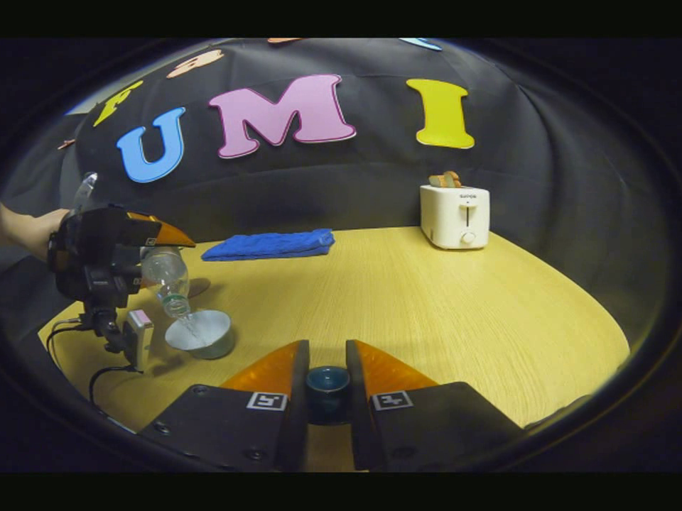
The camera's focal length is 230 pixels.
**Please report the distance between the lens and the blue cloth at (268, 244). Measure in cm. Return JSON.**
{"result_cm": 60.6}

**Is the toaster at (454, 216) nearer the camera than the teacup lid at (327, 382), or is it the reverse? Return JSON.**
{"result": "teacup lid"}

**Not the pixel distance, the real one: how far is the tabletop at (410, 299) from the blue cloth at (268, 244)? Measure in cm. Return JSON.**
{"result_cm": 42.4}

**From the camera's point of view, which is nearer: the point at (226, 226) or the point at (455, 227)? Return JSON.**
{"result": "point at (455, 227)"}

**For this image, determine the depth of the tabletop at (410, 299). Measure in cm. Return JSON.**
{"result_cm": 33.7}

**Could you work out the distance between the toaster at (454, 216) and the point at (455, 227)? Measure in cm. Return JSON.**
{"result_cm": 2.8}

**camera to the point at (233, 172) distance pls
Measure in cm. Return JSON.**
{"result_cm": 57.7}

